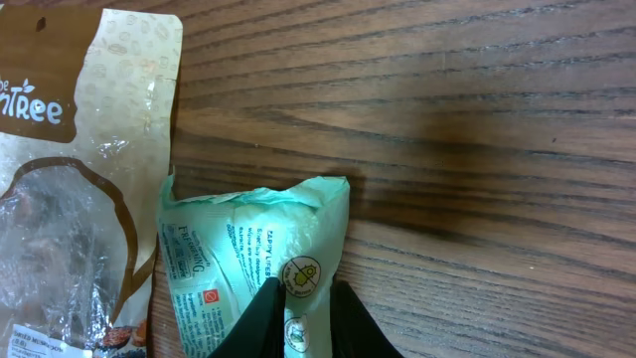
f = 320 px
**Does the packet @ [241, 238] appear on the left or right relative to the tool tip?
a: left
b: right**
a: left

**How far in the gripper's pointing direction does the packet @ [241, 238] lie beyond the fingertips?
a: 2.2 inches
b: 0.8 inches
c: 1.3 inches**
b: 0.8 inches

